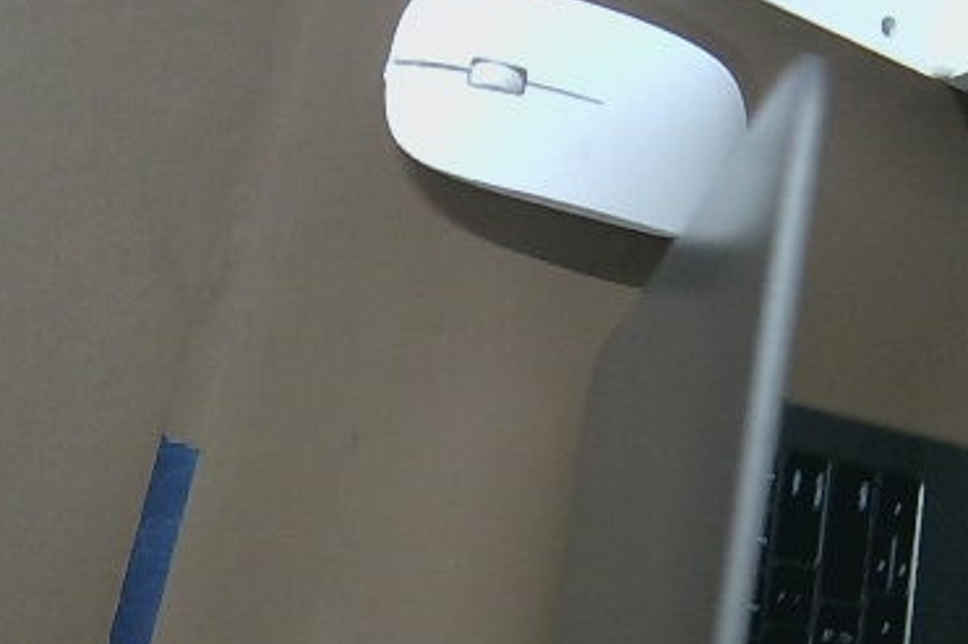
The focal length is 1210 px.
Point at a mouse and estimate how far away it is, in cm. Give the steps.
Position in the image: (541, 95)
Endpoints: (535, 199), (591, 4)
Apparent size = √((591 − 535)² + (199 − 4)²) = 203 px
Actual size ≈ 5.9 cm
Depth = focal length × actual size ÷ apparent size = 1210 × 5.9 ÷ 203 = 35.2 cm
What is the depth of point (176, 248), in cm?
30.8
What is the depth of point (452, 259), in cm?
33.7
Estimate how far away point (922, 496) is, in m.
0.38
